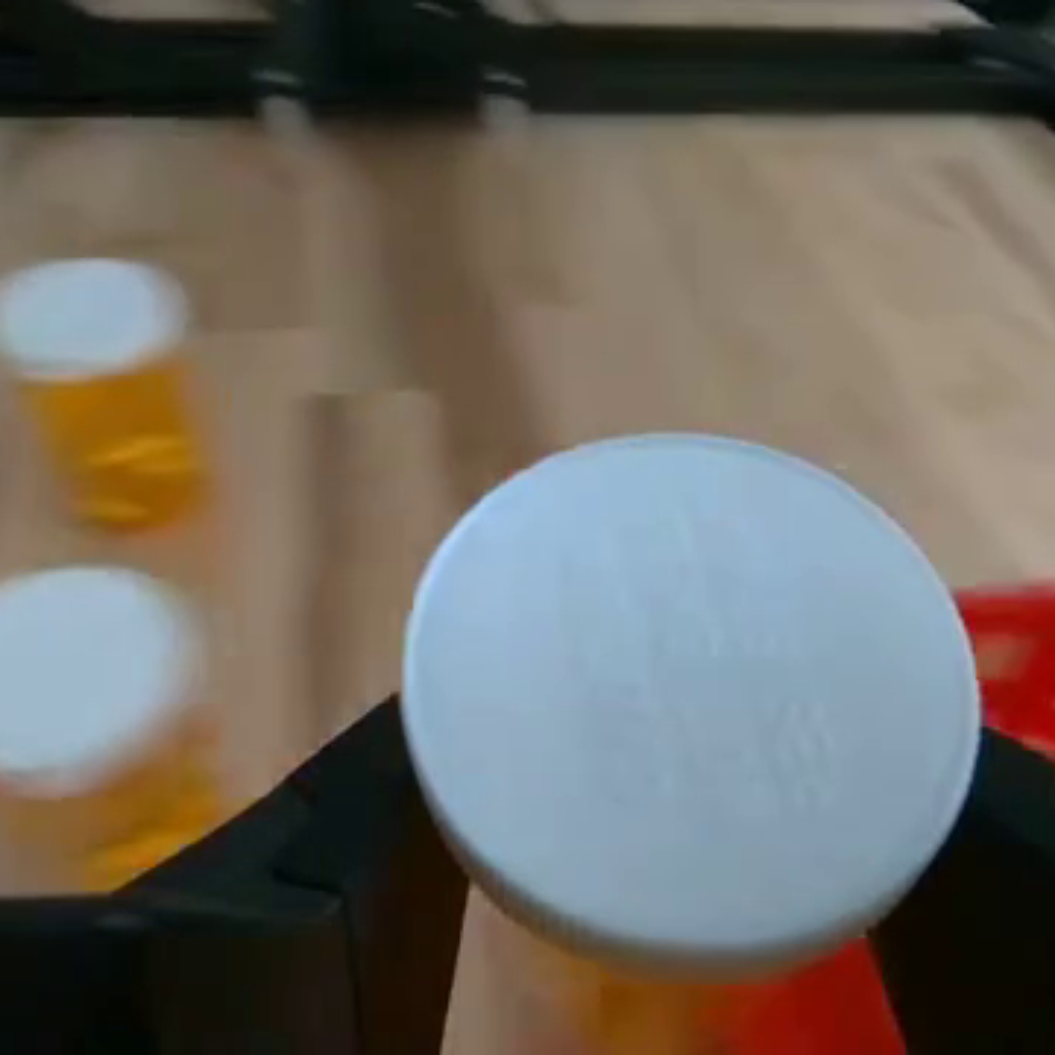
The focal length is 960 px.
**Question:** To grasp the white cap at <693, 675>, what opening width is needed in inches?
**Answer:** 1.7 inches

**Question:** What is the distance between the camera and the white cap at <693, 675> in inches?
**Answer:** 2.8 inches

